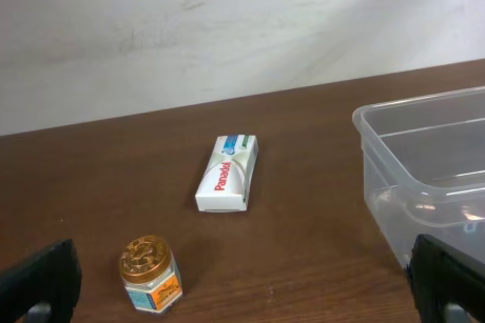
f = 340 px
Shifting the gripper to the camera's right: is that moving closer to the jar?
no
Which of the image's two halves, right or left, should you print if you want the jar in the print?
left
